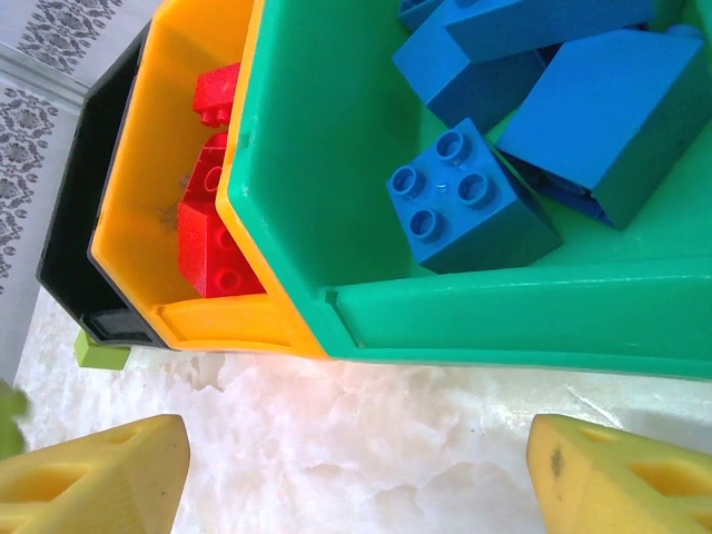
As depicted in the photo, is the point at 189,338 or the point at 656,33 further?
the point at 189,338

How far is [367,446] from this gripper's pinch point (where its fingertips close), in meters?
0.083

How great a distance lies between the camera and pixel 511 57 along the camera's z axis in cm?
13.7

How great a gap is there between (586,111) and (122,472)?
0.401 ft

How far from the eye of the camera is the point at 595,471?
2.71 inches

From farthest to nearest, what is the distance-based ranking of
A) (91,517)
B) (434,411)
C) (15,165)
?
1. (15,165)
2. (434,411)
3. (91,517)

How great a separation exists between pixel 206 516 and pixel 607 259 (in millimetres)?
226

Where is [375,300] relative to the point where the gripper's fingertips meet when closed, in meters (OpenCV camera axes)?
(0.005, -0.027, 0.028)

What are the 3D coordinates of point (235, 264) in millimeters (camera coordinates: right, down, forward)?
(-46, -3, 166)

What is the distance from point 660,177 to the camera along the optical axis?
115 millimetres

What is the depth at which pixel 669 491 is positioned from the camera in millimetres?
71

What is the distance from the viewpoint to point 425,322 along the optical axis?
0.117 m

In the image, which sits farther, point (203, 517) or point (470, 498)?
point (203, 517)

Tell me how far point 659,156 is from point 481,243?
4.8cm

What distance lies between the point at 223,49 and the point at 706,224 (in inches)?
9.43

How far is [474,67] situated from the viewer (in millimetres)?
137

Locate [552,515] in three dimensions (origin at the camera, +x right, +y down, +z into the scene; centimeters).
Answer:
(3.8, 4.7, 8.4)

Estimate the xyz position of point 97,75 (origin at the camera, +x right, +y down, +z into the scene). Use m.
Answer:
(-0.411, -0.313, 0.687)

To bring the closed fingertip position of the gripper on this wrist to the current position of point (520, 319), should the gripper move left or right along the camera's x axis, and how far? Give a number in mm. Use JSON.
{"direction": "right", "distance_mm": 37}

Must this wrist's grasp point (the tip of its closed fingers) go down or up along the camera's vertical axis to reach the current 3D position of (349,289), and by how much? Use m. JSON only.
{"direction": "up", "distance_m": 0.030}

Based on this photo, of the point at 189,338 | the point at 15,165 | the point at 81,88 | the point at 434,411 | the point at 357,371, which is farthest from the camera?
the point at 81,88

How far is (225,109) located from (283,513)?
7.32 inches

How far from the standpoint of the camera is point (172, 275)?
0.735ft

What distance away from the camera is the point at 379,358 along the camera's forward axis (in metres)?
0.134

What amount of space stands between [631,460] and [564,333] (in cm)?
3.1

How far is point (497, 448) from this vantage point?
0.135 metres

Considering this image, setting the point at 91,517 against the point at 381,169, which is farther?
the point at 381,169
